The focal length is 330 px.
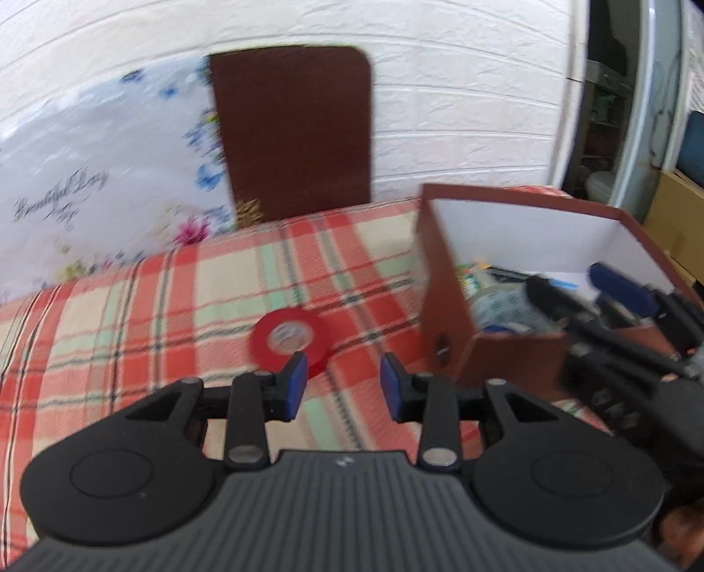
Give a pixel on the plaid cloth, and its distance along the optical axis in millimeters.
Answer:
[132, 317], 287 millimeters

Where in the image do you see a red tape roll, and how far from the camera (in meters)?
(288,341), 0.258 meters

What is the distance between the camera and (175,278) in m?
0.33

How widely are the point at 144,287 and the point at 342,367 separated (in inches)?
9.40

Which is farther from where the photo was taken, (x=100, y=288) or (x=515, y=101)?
(x=515, y=101)

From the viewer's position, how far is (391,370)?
11.9cm

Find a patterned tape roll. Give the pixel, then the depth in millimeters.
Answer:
(506, 308), 230 millimeters

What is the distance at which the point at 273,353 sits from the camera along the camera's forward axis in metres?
0.25

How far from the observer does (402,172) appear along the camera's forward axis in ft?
1.57

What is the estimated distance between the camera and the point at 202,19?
0.25 metres

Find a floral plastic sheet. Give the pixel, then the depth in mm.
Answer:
(101, 176), 296 mm

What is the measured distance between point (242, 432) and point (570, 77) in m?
0.77

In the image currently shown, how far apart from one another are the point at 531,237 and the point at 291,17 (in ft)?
1.21

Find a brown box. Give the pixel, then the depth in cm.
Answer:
(445, 282), 21.1 cm

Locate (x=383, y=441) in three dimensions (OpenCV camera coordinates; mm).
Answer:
(27, 107, 208)

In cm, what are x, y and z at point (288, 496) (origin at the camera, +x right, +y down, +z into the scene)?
(-1.0, 3.7, 4.9)

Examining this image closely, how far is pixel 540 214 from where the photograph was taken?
284 mm

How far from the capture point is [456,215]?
0.30 m

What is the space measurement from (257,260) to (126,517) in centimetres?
32.8

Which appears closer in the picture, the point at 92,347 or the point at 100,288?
the point at 92,347

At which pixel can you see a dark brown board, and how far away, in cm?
[293, 128], 36.1 cm

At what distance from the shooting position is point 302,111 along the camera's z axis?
0.35 metres

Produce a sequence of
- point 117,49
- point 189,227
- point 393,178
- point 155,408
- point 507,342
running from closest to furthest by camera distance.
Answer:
point 155,408
point 507,342
point 117,49
point 189,227
point 393,178
